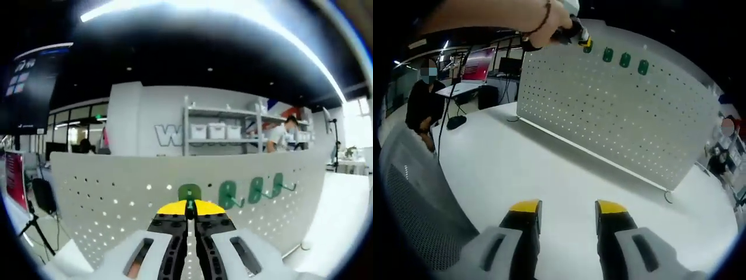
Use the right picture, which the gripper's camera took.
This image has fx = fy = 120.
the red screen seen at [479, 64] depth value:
51 cm
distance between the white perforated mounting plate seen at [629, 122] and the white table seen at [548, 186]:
27 cm
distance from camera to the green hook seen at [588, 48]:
27 cm
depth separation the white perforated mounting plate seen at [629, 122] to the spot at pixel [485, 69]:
20 cm
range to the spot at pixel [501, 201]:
19 cm
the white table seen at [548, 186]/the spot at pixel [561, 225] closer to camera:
the spot at pixel [561, 225]
